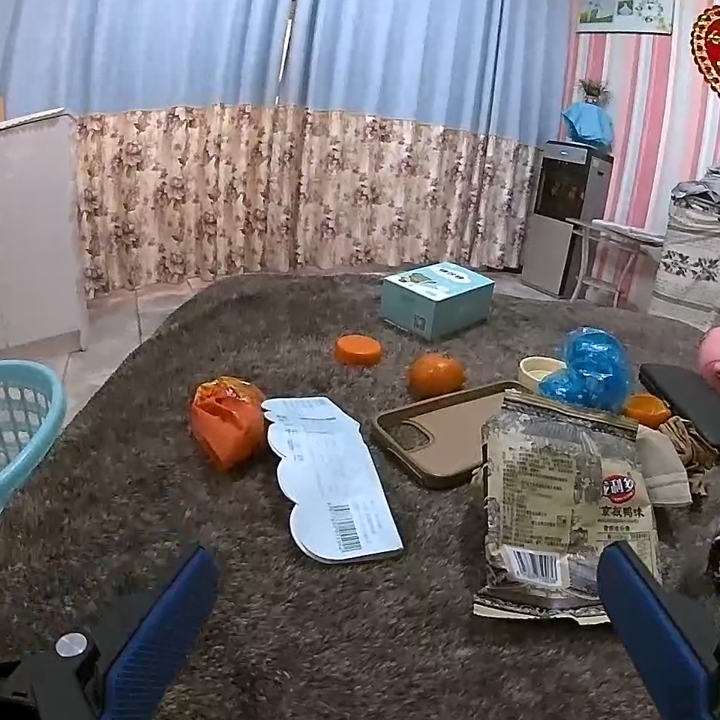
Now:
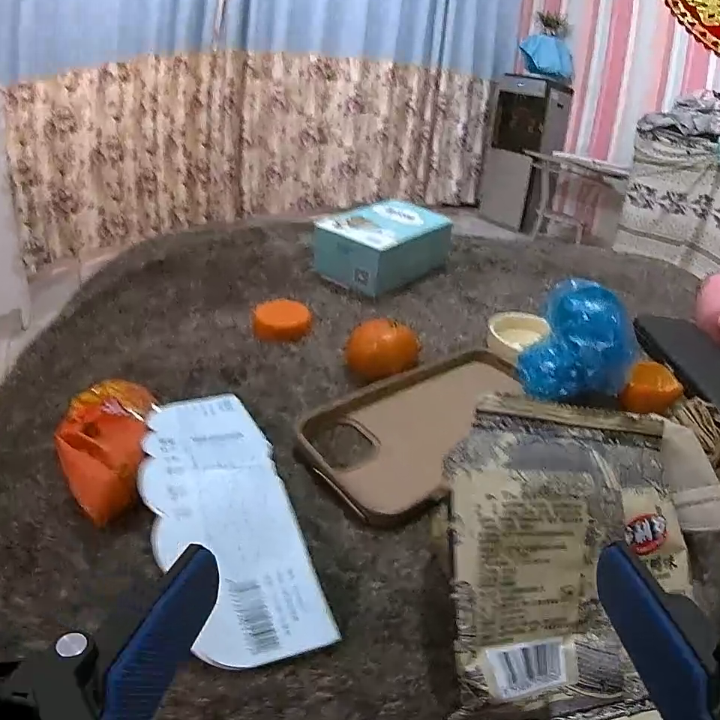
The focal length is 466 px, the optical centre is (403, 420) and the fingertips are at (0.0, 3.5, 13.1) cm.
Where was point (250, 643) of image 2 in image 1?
[341, 545]
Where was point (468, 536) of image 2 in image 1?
[496, 471]
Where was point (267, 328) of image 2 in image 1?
[346, 354]
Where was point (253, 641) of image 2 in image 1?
[343, 543]
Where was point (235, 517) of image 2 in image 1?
[333, 466]
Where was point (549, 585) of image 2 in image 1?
[549, 513]
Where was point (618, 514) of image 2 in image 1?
[598, 471]
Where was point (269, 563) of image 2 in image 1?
[357, 496]
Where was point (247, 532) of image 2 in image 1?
[342, 476]
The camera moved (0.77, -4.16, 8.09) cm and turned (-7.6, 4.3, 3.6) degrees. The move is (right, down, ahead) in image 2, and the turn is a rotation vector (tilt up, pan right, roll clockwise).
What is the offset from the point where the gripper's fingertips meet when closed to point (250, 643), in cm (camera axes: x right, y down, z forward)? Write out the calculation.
Same point in image 1: (341, 545)
Lens distortion: too large to triangulate
Depth ~ 13.6 cm
Right of the camera ~ -5.1 cm
Down from the camera ~ 7.4 cm
Offset = (right, down, depth) - fingertips = (-5.1, 7.4, 13.6) - (0.0, 3.5, 13.1) = (-5.1, 3.9, 0.5) cm
Between the fingers? no
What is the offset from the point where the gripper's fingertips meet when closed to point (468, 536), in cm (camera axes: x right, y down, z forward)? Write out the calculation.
Same point in image 1: (496, 471)
Lens distortion: small
With the camera's turn undone = (496, 471) rotated by (7.6, -4.3, -3.6) degrees = (461, 404)
Disparity in y = 404 - 536 = -132 px
Pixels from centre = 404 - 420 = -16 px
Depth = (focal length * move down - pixels from centre * move ahead) / disparity = (466 * (-4.16) - (-16) * 8.09) / (-132) = (-1938.56 - (-129.44)) / (-132) = -1809.12 / (-132) = 13.7 cm
Right of the camera = (x - centre x) * depth / focal length = (468 - 403) * 13.7 / 466 = 1.9 cm
Down from the camera = (y - centre y) * depth / focal length = (536 - 420) * 13.7 / 466 = 3.4 cm
Offset = (right, down, depth) - fingertips = (1.9, 3.4, 13.7) - (0.0, 3.5, 13.1) = (1.9, -0.1, 0.6) cm
Between the fingers? maybe
